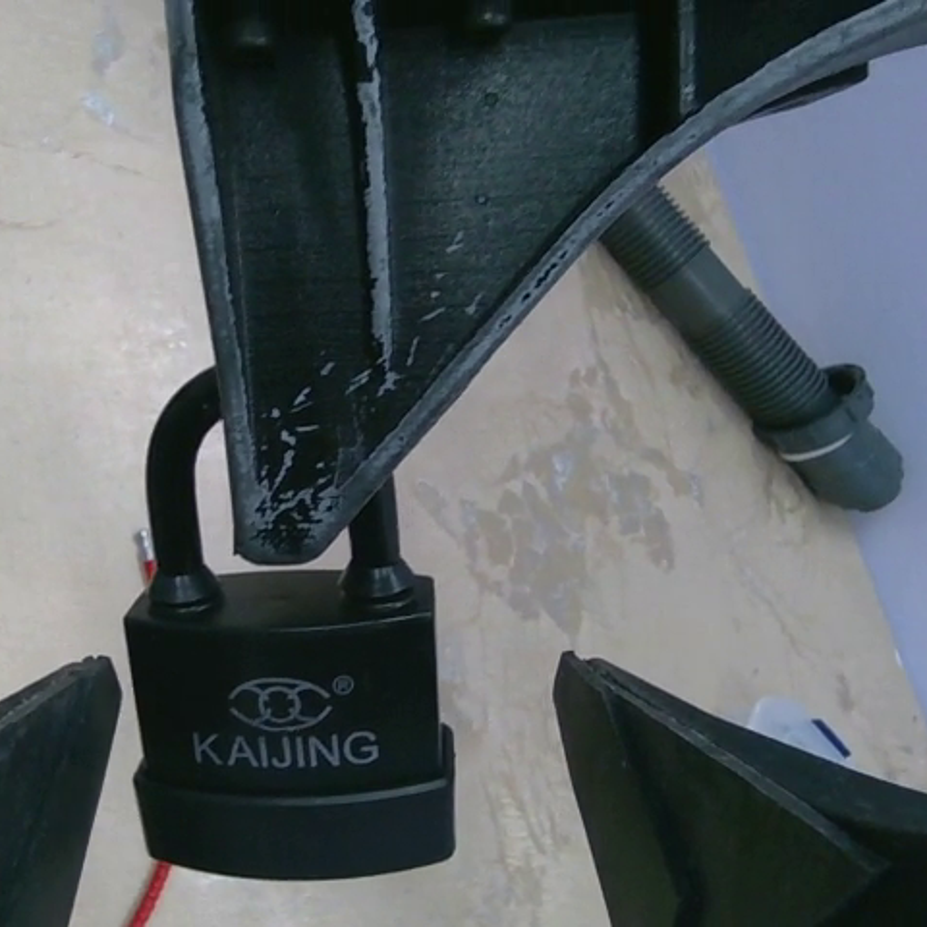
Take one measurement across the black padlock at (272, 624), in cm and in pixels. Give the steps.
Physical size ≈ 5.0 cm
Edge pixels: (126, 634), (432, 615)
Apparent size = √((432 - 126)² + (634 - 615)²) = 307 px
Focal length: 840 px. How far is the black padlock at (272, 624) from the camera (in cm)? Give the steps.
Distance = focal length × physical size / apparent size = 840 × 5.0 / 307 = 13.7 cm
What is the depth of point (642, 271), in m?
0.52
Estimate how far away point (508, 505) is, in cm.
43.7
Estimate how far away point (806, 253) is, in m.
0.57
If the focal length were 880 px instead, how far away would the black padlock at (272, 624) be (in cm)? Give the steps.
Distance = focal length × physical size / apparent size = 880 × 5.0 / 307 = 14.3 cm
